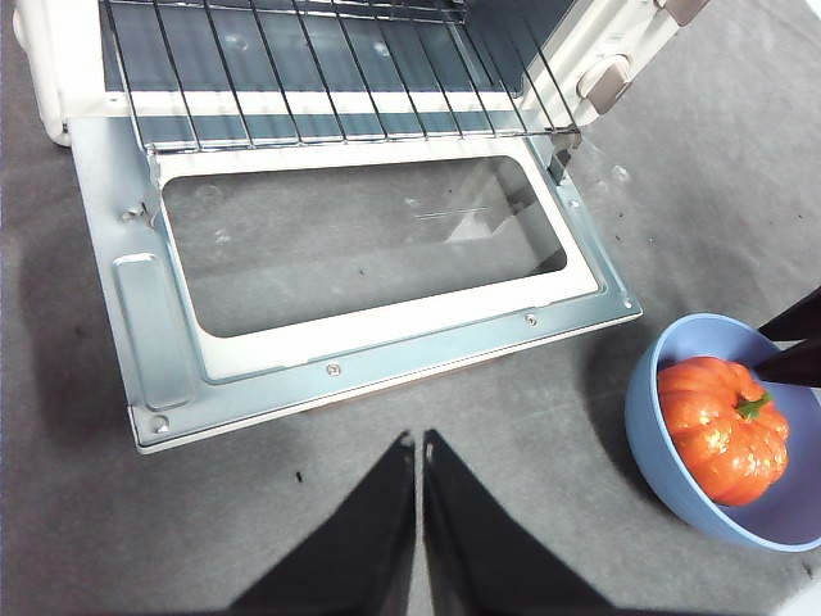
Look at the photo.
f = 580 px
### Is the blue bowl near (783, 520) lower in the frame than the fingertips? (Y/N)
Y.

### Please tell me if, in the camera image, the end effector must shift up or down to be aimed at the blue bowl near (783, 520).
It has to go down to point at the blue bowl.

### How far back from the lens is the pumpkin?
0.316 meters or so.

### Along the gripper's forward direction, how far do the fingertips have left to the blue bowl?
0.159 meters along the approach axis.

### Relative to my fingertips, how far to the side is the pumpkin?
Roughly 0.165 meters right for the pumpkin.

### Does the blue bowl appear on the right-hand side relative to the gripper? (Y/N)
Y

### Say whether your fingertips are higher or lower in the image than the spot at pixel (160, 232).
The fingertips are lower in the image.

